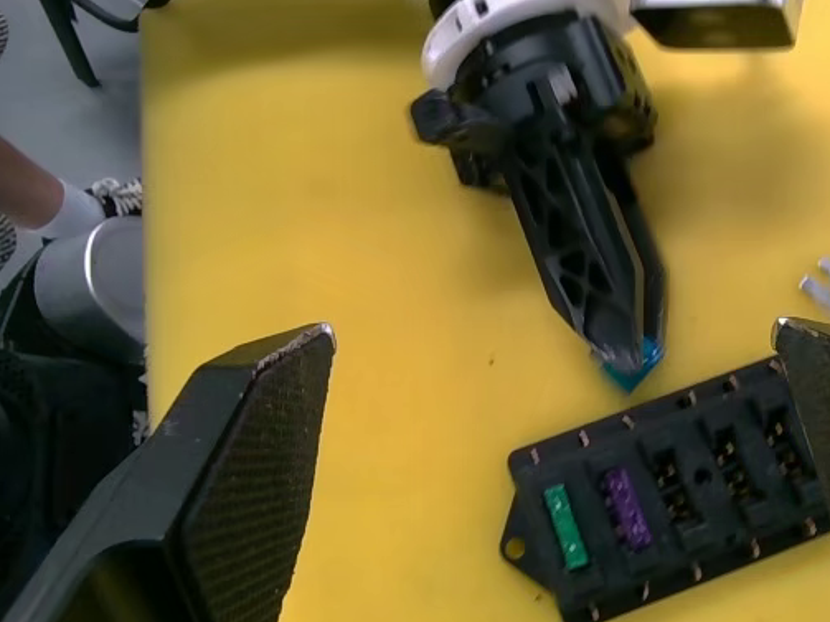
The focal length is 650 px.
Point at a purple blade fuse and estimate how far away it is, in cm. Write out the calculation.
Location: (617, 480)
Endpoints: (612, 471), (642, 548)
Size in pixels = √((642 - 612)² + (548 - 471)²) = 83 px
Physical size ≈ 2.1 cm
Distance = focal length · physical size / size in pixels = 650 · 2.1 / 83 = 16.4 cm
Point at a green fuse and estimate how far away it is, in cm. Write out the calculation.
Location: (555, 495)
Endpoints: (552, 488), (579, 567)
Size in pixels = √((579 - 552)² + (567 - 488)²) = 83 px
Physical size ≈ 2.1 cm
Distance = focal length · physical size / size in pixels = 650 · 2.1 / 83 = 16.4 cm
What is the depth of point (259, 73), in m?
0.247
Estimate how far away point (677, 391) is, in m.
0.187
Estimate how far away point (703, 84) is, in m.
0.232
